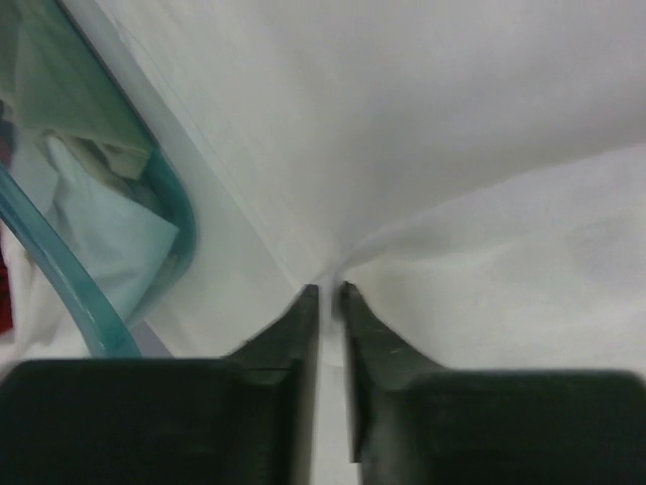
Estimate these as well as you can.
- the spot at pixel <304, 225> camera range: 181 mm
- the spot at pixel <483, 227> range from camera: 137 mm
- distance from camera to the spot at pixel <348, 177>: 155 mm
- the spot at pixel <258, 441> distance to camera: 54 mm
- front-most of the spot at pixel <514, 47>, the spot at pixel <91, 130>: the spot at pixel <514, 47>
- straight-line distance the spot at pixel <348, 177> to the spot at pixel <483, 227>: 54 mm
